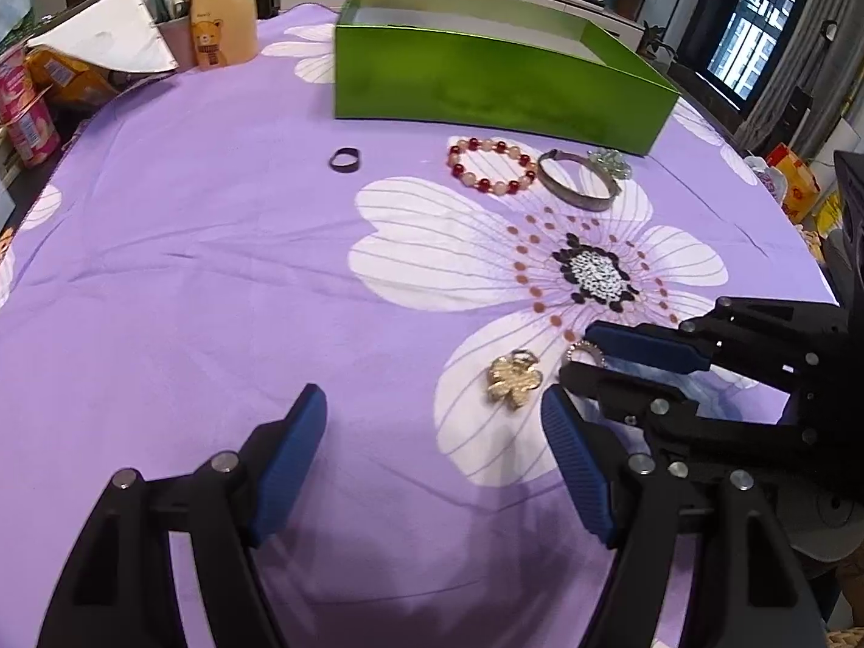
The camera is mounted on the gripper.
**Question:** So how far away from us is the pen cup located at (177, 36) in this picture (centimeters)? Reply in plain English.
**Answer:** About 25.1 cm from the camera.

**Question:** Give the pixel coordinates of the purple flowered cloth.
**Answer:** (188, 282)

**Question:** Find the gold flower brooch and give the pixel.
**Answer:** (515, 378)

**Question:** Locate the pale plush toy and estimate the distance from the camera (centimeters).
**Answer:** There isn't a pale plush toy in this view.

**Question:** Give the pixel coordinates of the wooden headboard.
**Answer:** I'd need a view that shows the wooden headboard, and this one doesn't.

